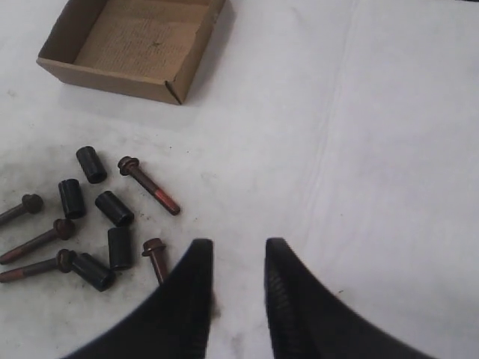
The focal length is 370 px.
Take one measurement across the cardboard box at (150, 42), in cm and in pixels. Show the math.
Real size ≈ 16.4 cm
Opposite edges: (54, 24), (203, 53)
Apparent size = √((203 − 54)² + (53 − 24)²) = 152 px
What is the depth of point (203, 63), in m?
0.39
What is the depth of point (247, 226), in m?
0.31
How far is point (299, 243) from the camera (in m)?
0.30
